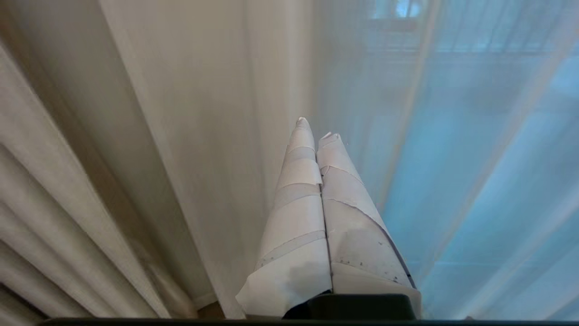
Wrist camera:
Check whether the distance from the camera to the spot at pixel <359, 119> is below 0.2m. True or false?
false
